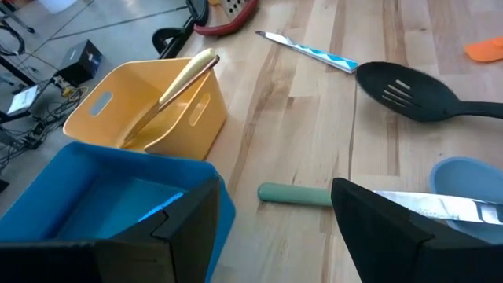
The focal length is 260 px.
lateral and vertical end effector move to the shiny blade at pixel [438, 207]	Right: 131 mm, then down: 56 mm.
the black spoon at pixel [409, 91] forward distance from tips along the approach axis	180 mm.
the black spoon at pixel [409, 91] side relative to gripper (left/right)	Right.
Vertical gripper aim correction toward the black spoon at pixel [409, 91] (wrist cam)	Up.
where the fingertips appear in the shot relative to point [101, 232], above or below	Above.
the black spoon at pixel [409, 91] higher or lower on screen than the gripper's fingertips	Higher.
